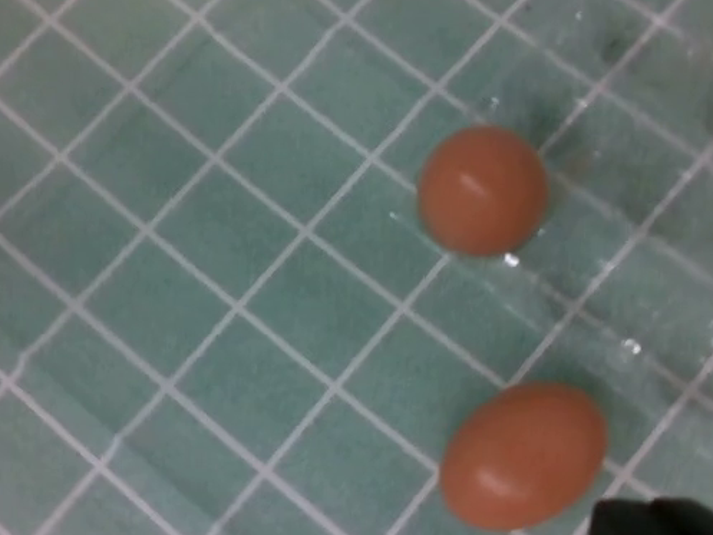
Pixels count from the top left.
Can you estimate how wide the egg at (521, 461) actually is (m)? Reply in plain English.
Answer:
The width across the egg at (521, 461) works out to 0.041m.
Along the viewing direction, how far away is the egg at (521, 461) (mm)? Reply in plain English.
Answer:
The egg at (521, 461) appears at a camera distance of 270mm.
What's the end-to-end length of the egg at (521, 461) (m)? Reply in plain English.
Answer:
In real life, the egg at (521, 461) is about 0.057m long.
